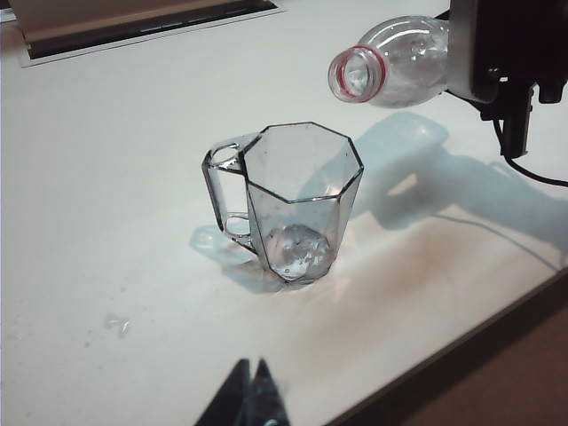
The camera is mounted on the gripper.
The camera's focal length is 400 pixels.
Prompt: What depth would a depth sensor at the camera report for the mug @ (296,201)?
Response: 24.3 cm

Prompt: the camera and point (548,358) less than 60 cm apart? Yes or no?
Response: yes

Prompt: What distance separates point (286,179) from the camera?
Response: 30.6 cm

